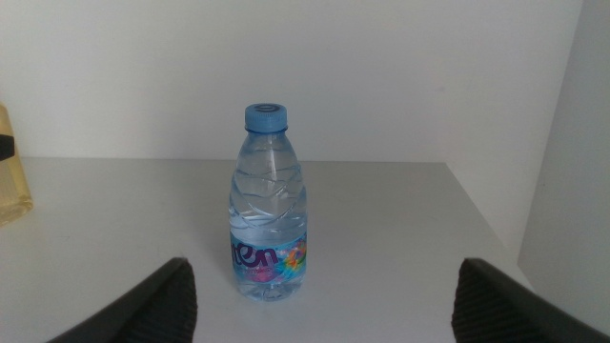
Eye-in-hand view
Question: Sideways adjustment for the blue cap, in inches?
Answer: 1.4 to the left

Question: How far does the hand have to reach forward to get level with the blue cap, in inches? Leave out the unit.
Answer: 8.4

